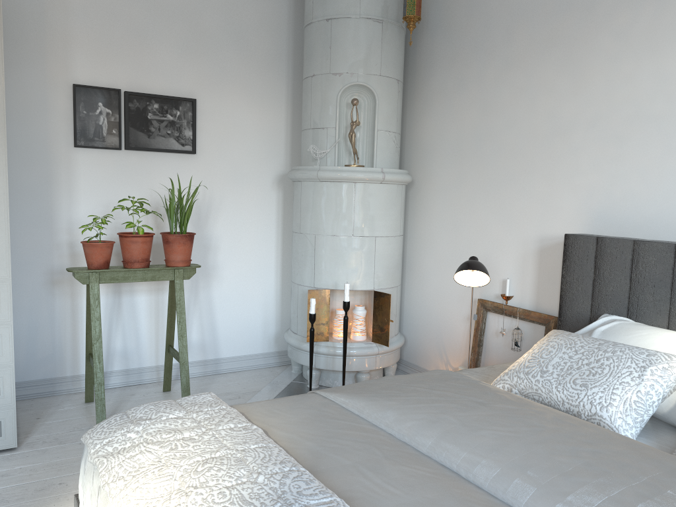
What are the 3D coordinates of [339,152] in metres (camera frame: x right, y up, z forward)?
(0.01, 0.66, 3.45)

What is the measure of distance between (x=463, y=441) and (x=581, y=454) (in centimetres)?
27

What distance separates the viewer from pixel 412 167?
3.82 m

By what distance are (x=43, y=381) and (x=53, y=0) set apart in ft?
6.87

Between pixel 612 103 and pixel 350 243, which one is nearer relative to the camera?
pixel 612 103

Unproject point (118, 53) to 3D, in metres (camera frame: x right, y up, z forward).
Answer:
(-1.25, 1.20, 3.33)

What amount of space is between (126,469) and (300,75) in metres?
3.13

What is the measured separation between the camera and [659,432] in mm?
1716

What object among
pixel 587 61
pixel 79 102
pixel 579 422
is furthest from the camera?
pixel 79 102

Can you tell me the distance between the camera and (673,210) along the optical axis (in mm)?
2367

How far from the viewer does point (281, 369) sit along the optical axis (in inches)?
156

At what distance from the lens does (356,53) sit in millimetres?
3326

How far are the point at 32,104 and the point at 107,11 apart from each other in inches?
26.4

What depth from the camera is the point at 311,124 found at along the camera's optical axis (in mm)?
3486

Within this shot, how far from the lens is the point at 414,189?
3.81m

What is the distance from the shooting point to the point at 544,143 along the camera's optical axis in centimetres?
290

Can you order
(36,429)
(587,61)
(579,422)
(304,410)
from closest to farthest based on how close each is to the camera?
(579,422) < (304,410) < (587,61) < (36,429)

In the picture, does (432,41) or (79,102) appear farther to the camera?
(432,41)

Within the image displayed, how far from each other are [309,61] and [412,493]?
2817 mm

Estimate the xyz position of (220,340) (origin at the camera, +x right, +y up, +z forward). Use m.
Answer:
(-0.78, -0.50, 3.85)

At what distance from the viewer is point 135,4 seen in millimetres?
3345

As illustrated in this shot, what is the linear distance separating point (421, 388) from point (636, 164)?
145 cm

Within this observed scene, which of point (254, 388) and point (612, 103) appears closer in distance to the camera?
point (612, 103)
